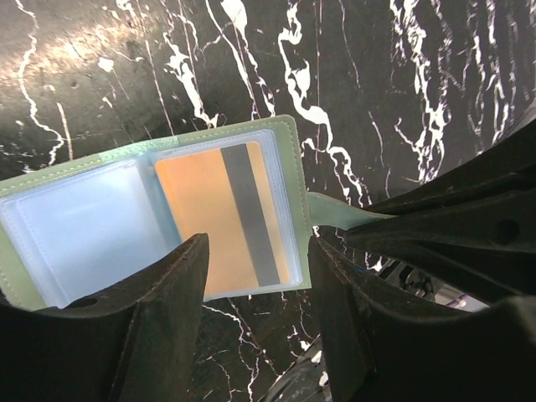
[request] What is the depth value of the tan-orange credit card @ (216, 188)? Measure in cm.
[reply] 16.1 centimeters.
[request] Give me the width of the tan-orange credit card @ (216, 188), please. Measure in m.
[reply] That'd be about 0.051 meters.
